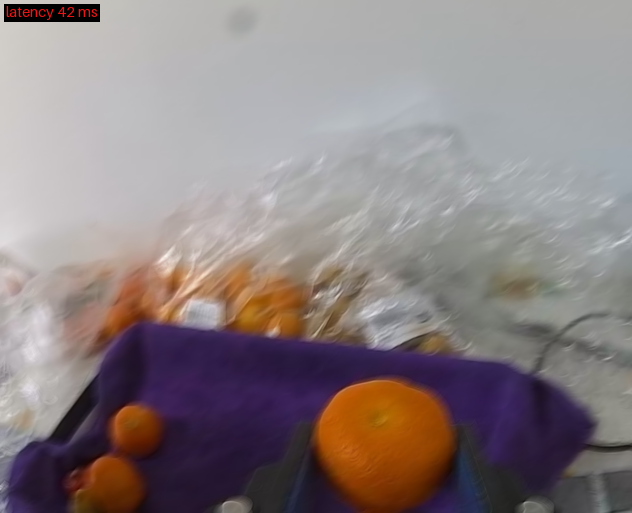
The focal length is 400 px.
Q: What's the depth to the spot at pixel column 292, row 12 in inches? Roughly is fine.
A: 13 inches
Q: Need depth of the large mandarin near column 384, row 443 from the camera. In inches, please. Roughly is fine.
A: 4 inches
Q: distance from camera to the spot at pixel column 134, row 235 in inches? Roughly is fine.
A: 19 inches
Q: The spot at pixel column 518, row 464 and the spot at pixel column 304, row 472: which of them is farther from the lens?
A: the spot at pixel column 518, row 464
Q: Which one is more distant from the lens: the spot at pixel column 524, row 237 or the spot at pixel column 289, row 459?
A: the spot at pixel column 524, row 237
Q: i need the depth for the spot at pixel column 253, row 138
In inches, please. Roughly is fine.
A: 15 inches
